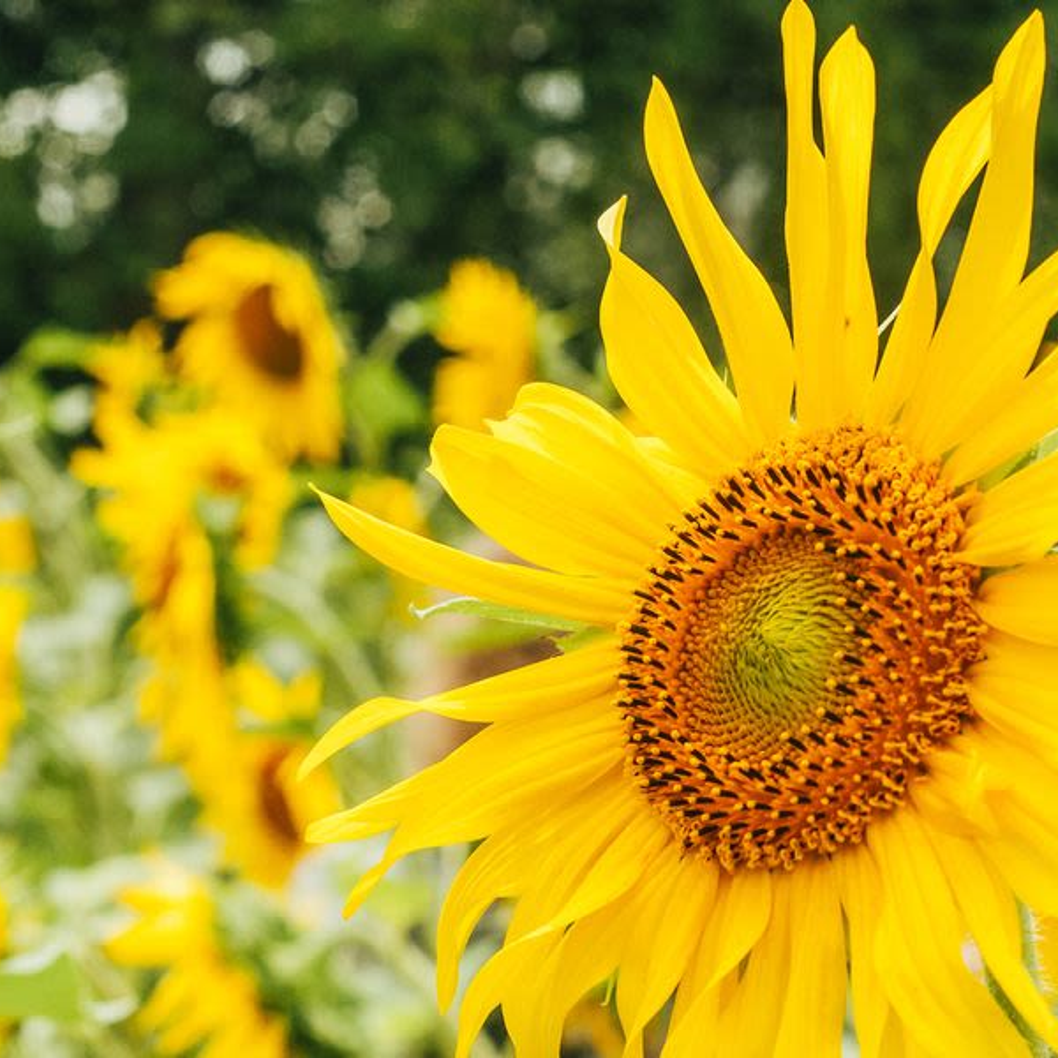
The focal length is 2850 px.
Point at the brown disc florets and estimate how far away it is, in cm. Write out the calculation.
Location: (801, 648)
Opposite edges: (707, 856), (889, 436)
Size in pixels = √((889 - 707)² + (856 - 436)²) = 458 px
Physical size ≈ 8.6 cm
Depth = focal length · physical size / size in pixels = 2850 · 8.6 / 458 = 53.5 cm
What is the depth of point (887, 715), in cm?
52.2
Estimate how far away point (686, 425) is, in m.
0.552
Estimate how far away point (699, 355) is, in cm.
54.9
